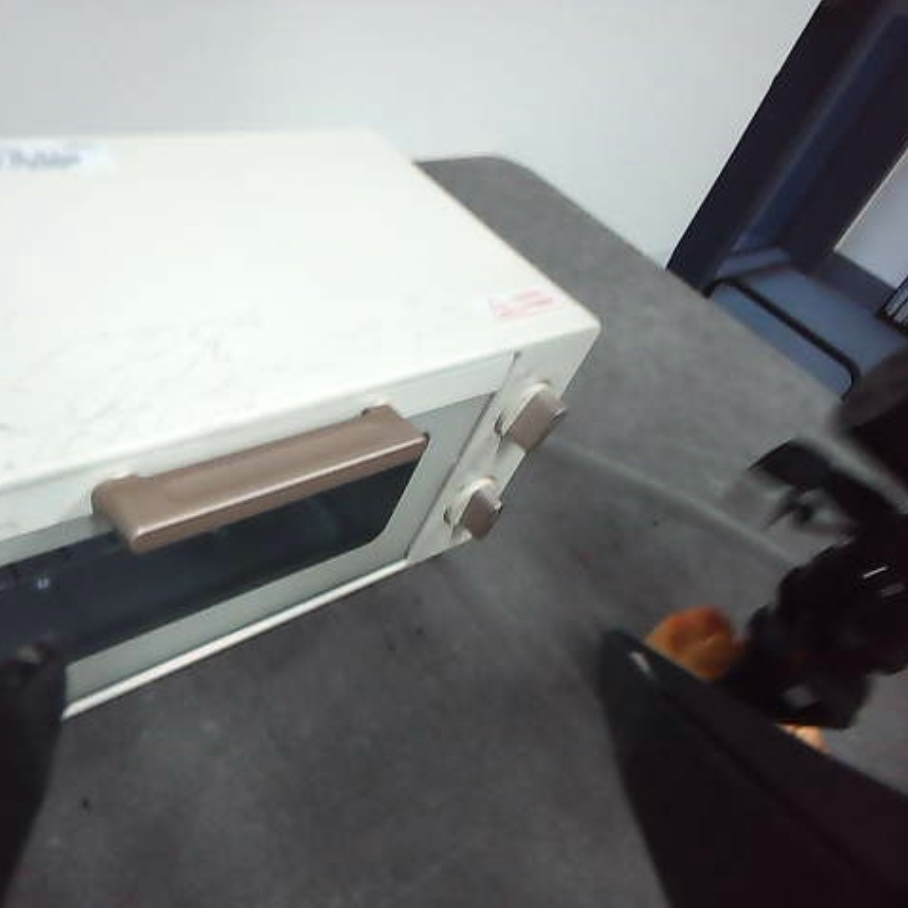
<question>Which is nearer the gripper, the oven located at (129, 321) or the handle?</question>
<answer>the handle</answer>
